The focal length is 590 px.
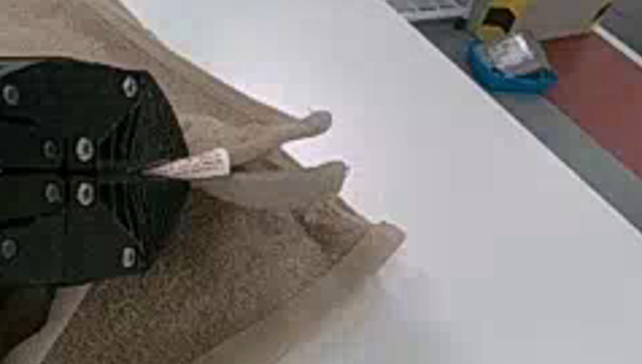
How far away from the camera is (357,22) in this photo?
462 mm

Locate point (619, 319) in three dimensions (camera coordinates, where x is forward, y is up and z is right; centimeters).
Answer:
(30.6, -7.5, 16.3)

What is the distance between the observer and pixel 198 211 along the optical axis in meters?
0.273

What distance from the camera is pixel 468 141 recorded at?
387mm

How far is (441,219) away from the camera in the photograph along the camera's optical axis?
0.327 metres

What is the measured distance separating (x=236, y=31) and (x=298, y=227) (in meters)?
0.181

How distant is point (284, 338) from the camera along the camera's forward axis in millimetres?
246

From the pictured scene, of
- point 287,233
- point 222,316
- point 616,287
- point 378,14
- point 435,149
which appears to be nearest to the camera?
point 222,316

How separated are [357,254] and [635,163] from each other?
80.60 inches

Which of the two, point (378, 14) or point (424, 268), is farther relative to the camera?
point (378, 14)

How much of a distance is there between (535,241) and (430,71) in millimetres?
165

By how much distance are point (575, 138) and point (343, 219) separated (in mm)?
1936

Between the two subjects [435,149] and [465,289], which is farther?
[435,149]

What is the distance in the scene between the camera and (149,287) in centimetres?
24.7

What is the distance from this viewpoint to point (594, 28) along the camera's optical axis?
283.0 centimetres

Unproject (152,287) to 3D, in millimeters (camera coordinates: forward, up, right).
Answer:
(247, -43, -67)

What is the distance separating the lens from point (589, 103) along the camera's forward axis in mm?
2219

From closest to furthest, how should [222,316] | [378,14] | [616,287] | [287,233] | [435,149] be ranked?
1. [222,316]
2. [287,233]
3. [616,287]
4. [435,149]
5. [378,14]

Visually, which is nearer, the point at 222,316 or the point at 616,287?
the point at 222,316

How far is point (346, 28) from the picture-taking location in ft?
1.479

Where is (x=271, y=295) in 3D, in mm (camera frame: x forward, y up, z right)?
(260, -49, -21)

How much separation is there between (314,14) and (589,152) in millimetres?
1783

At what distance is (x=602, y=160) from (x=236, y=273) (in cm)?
197.8
